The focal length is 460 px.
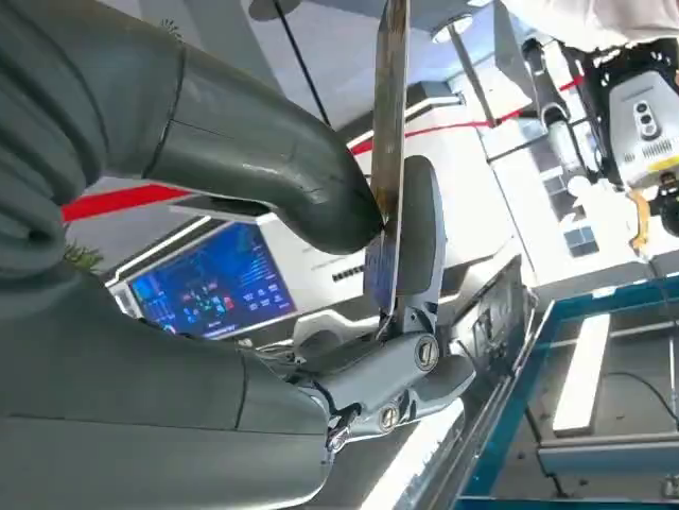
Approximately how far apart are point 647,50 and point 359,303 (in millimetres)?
5378

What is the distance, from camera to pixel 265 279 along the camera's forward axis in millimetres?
7624

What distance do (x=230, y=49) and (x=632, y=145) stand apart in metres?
1.353

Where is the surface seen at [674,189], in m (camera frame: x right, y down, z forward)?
(1.225, -0.239, 1.568)

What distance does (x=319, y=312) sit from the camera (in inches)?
279.90

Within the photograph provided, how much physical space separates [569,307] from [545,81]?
2916 mm

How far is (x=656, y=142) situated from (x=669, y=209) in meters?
0.313

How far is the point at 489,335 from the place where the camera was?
10.092ft

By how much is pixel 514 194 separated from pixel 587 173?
458.0 centimetres

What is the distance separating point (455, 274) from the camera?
18.539ft

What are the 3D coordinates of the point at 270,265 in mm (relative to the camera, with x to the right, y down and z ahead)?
(-1087, 163, 7468)

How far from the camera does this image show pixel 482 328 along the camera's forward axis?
2.966 m

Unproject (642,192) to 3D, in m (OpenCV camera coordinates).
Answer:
(1.110, -0.228, 1.582)

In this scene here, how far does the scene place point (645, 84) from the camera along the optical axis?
1463 mm

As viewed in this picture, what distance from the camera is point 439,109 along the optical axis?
212.82 inches

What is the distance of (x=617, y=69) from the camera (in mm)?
1601

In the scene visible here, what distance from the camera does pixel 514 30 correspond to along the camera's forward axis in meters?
3.129
